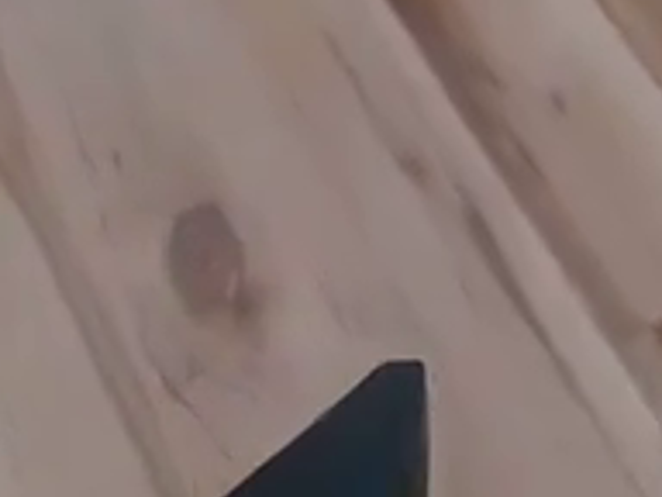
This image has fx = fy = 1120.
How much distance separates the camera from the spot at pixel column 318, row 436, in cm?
roughly 8.7 cm

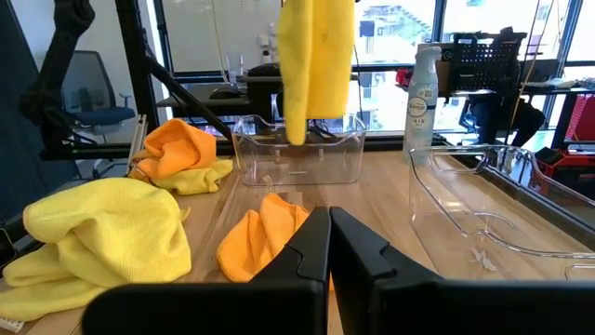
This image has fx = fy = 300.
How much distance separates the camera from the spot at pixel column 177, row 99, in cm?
roughly 72.8 cm

